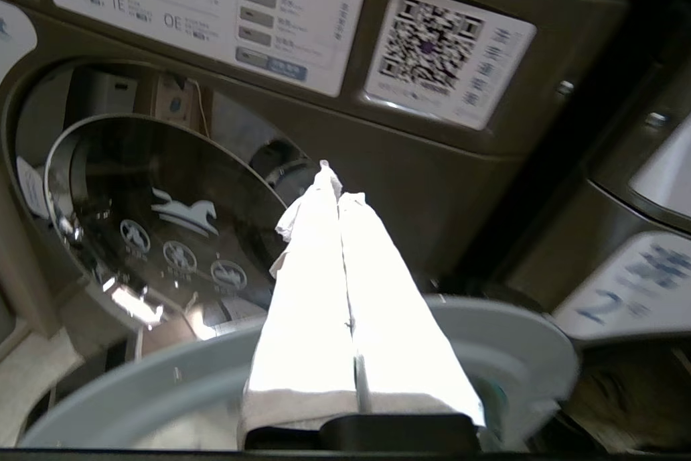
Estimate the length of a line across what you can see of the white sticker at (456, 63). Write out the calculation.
Actual span: about 10.6 cm
Edge pixels: (378, 41), (510, 78)
Span in the image = sqrt((510 - 378)^2 + (78 - 41)^2) = 137 px
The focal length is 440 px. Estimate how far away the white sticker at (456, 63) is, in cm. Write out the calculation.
Distance from the camera = focal length * actual span / span in the image = 440 * 10.6 / 137 = 34.0 cm
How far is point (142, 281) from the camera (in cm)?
70.7
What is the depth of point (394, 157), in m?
0.41
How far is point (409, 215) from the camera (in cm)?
45.3
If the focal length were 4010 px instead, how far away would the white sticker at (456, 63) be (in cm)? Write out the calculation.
Distance from the camera = focal length * actual span / span in the image = 4010 * 10.6 / 137 = 310.3 cm
